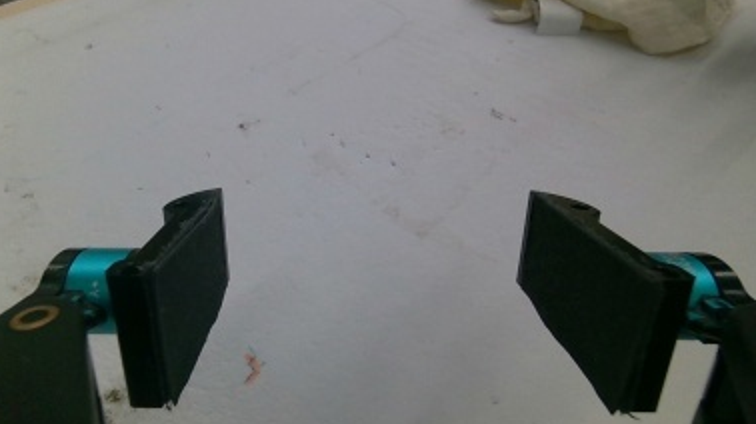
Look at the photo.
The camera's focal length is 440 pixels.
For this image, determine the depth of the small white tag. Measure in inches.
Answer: 12.0
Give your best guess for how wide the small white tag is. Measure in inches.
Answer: 1.2
